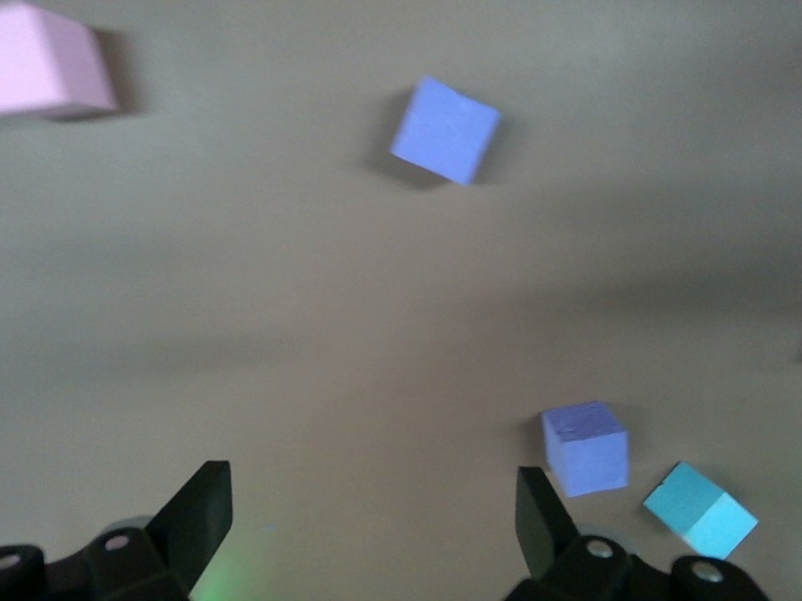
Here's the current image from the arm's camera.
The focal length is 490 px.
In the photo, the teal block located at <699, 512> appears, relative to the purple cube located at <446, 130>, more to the right.
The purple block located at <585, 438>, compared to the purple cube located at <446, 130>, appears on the right side in the image.
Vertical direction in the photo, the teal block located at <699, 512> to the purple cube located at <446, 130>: up.
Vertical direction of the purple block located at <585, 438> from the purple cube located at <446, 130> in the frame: down
